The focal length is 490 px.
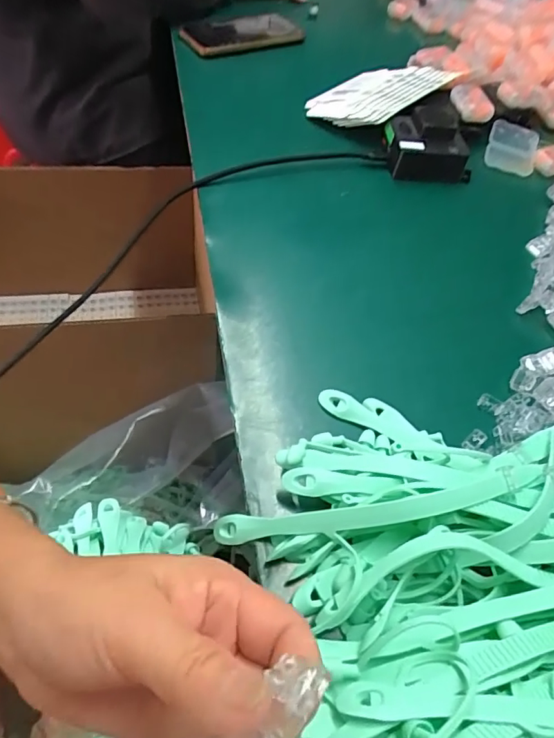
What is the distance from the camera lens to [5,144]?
1.01 meters

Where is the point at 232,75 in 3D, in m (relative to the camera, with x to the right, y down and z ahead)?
(-0.060, -0.395, 0.658)

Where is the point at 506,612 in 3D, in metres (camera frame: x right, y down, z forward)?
(0.117, 0.124, 0.249)

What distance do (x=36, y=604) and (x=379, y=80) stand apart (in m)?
0.61

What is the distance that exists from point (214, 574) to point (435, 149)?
0.47 m

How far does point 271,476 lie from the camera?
317mm

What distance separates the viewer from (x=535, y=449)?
328 millimetres

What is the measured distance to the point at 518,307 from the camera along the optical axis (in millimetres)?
425

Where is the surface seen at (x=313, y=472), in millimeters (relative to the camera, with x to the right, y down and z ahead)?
(22, 63, 299)

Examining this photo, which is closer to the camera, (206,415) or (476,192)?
(476,192)

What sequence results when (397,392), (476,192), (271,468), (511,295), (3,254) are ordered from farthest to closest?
(3,254) > (476,192) > (511,295) > (397,392) > (271,468)

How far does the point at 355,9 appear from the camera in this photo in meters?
0.74

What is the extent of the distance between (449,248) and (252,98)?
0.42 metres

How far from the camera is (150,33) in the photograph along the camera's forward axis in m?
0.71

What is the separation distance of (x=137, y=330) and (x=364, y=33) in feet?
1.85

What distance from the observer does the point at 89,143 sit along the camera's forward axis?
86.4 cm

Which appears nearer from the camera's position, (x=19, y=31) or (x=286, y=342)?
(x=286, y=342)

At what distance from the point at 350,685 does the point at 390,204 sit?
16.03 inches

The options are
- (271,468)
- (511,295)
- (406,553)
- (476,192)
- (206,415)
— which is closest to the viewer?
(406,553)

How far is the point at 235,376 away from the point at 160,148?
625 mm

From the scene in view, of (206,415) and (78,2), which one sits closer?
(206,415)

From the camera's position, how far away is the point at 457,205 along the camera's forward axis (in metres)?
0.50

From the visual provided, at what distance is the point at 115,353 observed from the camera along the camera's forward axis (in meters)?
0.70
